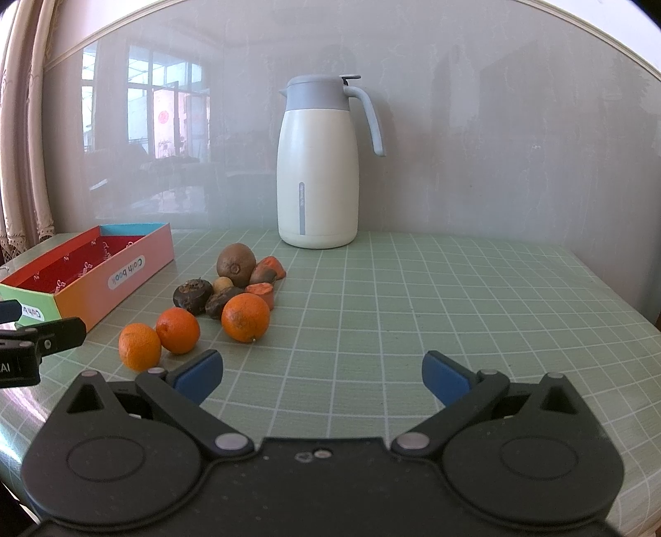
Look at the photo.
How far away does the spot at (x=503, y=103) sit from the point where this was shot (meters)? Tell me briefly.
The spot at (x=503, y=103) lies at roughly 0.427 meters from the camera.
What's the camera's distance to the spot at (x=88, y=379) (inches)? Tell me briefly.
Relative to the camera, the spot at (x=88, y=379) sits at a depth of 2.7 inches.
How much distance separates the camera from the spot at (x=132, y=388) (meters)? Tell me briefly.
The spot at (x=132, y=388) appears at a camera distance of 0.076 meters.
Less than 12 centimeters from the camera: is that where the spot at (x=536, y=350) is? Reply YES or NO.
NO
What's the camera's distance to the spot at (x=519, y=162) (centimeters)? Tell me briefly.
The depth of the spot at (x=519, y=162) is 46.7 centimeters.
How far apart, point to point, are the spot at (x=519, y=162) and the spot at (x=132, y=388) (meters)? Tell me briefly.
The straight-line distance between the spot at (x=519, y=162) and the spot at (x=132, y=388) is 0.637 meters.
